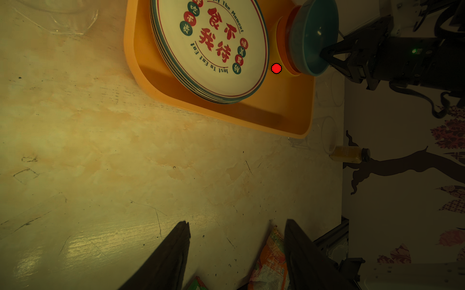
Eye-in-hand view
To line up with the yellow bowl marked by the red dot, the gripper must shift right.
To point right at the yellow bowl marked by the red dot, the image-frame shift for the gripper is up.
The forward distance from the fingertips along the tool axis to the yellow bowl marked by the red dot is 286 mm.
